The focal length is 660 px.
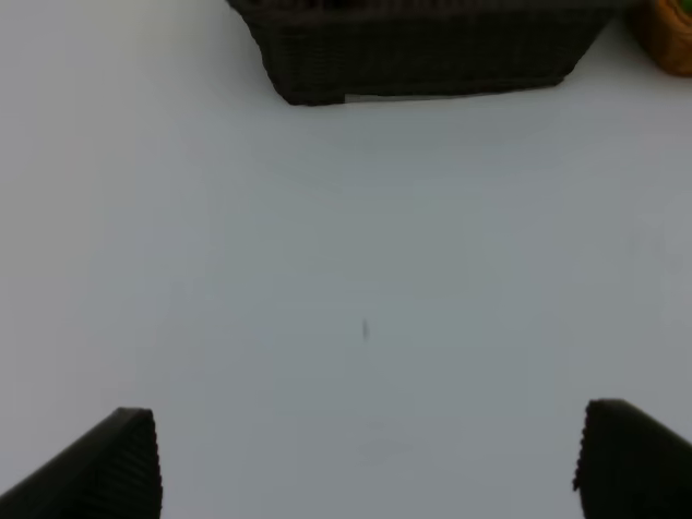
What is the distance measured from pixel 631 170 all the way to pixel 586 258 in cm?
9.4

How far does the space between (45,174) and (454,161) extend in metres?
0.287

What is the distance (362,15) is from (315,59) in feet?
0.168

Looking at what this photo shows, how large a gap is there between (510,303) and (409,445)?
0.116m

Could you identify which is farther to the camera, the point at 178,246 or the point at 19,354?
the point at 178,246

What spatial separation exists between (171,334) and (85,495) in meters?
0.313

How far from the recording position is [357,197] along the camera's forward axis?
46.4 cm

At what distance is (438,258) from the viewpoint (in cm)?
43.9

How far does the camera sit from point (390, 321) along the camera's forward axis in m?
0.411

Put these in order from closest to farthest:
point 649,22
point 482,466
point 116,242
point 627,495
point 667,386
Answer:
point 627,495, point 482,466, point 667,386, point 116,242, point 649,22

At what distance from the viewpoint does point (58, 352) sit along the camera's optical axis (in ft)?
1.268

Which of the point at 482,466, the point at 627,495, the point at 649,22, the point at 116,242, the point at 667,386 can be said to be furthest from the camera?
the point at 649,22

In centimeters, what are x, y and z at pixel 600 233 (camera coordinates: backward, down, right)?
(-45.7, -1.8, 17.5)

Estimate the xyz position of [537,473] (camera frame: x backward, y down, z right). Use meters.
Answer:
(-0.363, 0.117, 0.104)

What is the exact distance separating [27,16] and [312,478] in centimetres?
44.0

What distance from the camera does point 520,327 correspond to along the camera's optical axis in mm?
413

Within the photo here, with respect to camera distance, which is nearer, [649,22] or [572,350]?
[572,350]

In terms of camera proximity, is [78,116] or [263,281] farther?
[78,116]

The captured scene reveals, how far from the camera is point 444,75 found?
49.9 centimetres

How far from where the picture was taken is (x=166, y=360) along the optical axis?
38.8cm

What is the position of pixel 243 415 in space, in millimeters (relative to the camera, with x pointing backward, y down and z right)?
(-371, 88, -57)

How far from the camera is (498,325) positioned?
1.354 feet

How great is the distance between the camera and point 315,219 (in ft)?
1.481
